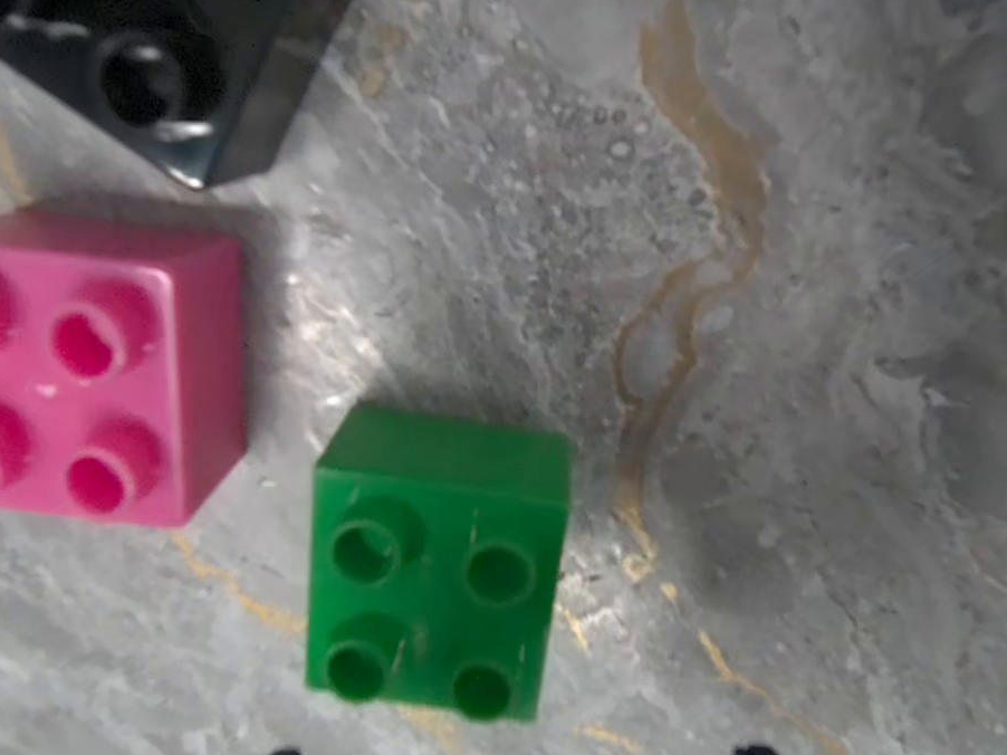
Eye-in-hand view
Question: Where is the green brick at (437, 496) relative to the pink brick at (72, 333) in the image, left or right?
Answer: right

Question: is the green brick at (437, 496) too wide for a gripper opening of 70 millimeters? True or false?
Answer: false

Question: To head to the pink brick at (72, 333), should the green brick at (437, 496) move down or up in the image?
Answer: up

